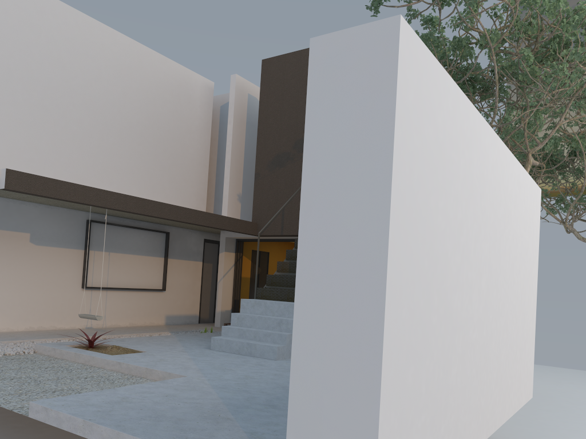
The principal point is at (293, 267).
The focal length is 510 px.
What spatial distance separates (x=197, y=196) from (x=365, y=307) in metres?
10.0

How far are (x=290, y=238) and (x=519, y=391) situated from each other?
6.43m

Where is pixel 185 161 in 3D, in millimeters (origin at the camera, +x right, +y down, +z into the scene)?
(-2434, -2401, 11462)

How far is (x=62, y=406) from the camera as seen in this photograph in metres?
3.72

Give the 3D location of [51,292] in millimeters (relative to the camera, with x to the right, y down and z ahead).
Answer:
(-4260, 455, 8923)

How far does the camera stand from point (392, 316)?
7.58ft

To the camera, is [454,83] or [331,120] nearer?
[331,120]

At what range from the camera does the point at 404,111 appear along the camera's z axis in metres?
2.36

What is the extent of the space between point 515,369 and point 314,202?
3317mm

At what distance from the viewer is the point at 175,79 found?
11154 mm

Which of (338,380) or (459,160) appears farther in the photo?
(459,160)

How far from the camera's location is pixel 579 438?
649 centimetres

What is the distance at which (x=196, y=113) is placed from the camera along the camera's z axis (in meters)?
11.7

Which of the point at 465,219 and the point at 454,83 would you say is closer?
the point at 454,83

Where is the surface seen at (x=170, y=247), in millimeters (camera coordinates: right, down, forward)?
(-2711, -429, 11159)

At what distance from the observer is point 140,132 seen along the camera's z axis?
10405 millimetres

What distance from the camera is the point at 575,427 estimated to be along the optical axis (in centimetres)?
700

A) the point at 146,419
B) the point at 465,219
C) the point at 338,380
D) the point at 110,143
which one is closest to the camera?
the point at 338,380

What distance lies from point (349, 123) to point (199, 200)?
9.82 metres

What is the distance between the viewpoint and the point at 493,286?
12.9 ft

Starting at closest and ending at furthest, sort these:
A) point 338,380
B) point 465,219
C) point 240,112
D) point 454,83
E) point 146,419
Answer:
point 338,380 < point 454,83 < point 465,219 < point 146,419 < point 240,112

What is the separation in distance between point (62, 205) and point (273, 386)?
19.2ft

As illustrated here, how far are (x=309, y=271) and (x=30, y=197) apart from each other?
7042 mm
